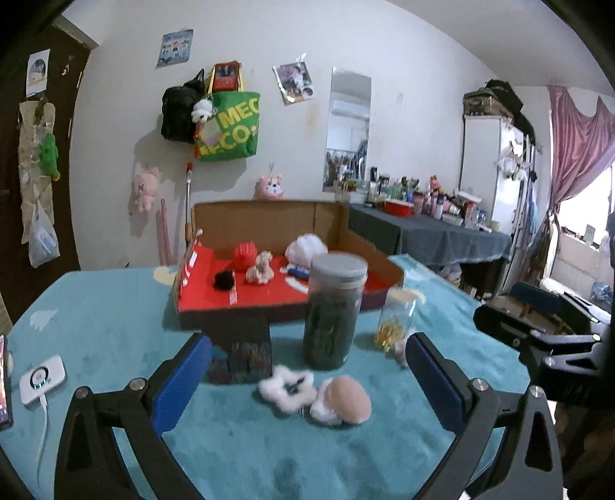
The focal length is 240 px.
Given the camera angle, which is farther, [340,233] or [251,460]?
[340,233]

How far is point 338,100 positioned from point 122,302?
59.97 inches

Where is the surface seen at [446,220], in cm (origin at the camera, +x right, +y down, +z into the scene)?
(85.5, -28.9, 125.6)

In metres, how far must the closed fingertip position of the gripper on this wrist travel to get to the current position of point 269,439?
0.129

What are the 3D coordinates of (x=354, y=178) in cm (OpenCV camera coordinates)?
(30.6, -58.6, 146.0)

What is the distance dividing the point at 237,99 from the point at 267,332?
117.7 cm

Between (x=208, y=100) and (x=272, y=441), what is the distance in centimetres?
128.1

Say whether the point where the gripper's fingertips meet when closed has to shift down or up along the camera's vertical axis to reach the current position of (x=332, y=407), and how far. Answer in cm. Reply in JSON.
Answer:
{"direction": "down", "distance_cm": 9.1}

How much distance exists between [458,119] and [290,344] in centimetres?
229.3

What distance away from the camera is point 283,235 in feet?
1.806

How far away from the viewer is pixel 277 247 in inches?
21.93

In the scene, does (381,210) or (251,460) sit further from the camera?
(381,210)

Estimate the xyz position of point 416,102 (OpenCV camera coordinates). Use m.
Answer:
(0.830, -1.256, 1.335)

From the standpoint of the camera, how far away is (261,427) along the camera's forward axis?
0.178m

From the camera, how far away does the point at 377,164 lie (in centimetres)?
146.4

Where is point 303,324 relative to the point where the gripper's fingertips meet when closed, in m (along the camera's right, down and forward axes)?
(-0.007, 0.049, 0.207)

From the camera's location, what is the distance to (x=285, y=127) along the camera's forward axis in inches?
47.63

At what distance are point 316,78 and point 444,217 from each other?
118.7 cm

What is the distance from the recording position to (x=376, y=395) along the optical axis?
0.221 metres

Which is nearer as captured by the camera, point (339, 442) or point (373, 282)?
point (339, 442)

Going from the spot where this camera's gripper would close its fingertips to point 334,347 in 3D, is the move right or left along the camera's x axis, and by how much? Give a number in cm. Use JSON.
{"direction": "right", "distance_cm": 2.8}

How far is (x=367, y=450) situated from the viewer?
0.159 metres

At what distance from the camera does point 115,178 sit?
99.0cm

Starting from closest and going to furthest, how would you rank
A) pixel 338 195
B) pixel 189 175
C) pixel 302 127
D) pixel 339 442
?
pixel 339 442, pixel 189 175, pixel 302 127, pixel 338 195

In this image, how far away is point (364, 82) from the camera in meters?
1.196

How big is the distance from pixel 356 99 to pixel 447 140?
909mm

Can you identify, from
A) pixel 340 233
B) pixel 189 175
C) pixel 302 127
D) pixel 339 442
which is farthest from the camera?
pixel 302 127
